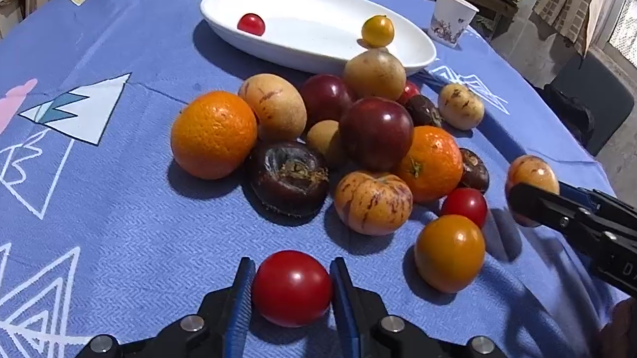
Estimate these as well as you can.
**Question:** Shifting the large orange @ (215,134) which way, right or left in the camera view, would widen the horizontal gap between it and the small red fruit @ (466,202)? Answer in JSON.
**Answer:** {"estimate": "left"}

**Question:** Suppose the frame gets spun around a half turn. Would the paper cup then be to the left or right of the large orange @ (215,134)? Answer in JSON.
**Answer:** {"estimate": "left"}

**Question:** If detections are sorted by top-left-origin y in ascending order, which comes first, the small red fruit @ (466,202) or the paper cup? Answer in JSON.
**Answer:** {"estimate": "the paper cup"}

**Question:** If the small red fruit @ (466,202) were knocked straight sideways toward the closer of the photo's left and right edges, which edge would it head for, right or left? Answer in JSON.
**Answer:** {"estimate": "right"}

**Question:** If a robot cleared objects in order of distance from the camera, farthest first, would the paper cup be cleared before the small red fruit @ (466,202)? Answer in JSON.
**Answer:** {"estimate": "yes"}

